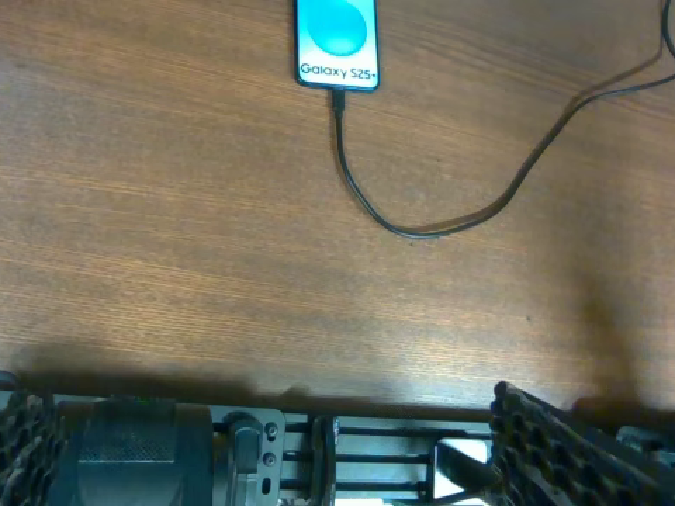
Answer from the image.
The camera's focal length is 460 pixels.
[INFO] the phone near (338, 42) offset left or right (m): right by 0.050
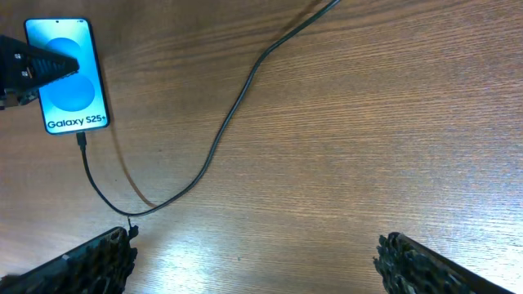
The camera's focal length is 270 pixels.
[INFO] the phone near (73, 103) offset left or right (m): left by 0.255
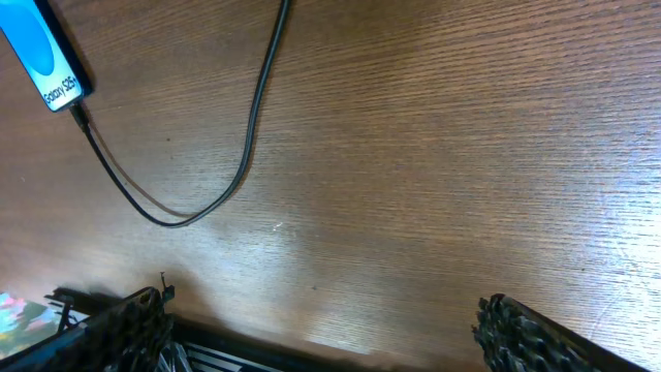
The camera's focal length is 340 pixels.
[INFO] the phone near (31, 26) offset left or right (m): left by 0.245
